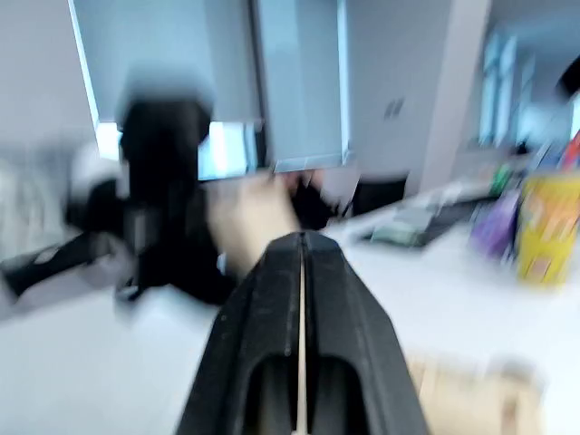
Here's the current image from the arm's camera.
If I'm looking through this camera, how far away is the spot at (550,215) (cm)? Answer in JSON.
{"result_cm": 45.5}
How far is the spot at (281,285) to the spot at (543,222) (cm)? Answer in JSON.
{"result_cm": 58.2}
The spot at (556,198) closer than the spot at (326,275)? Answer in JSON.
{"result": false}
what is distance of the spot at (552,227) to the camera
Give it in cm. Answer in JSON.
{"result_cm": 45.9}
